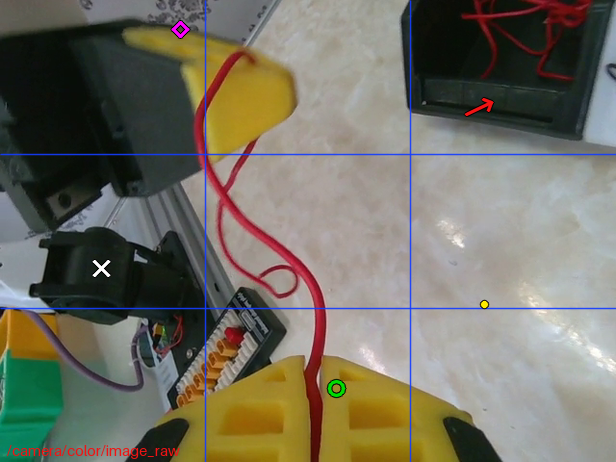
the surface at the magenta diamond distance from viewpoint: 15.8cm
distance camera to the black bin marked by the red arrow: 23.7cm
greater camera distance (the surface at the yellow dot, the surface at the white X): the surface at the white X
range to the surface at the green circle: 7.4cm
